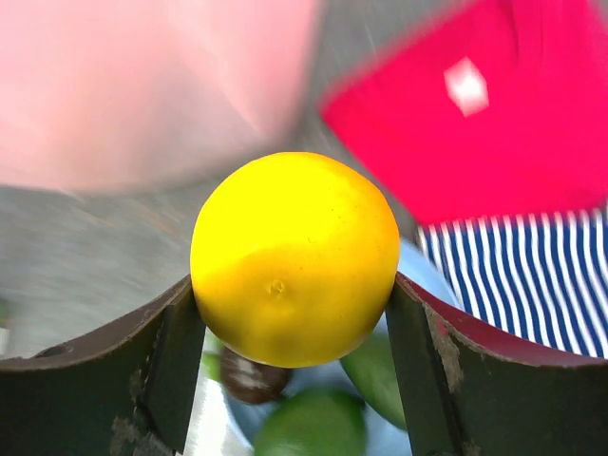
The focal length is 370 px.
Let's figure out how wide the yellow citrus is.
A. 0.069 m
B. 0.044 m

A.

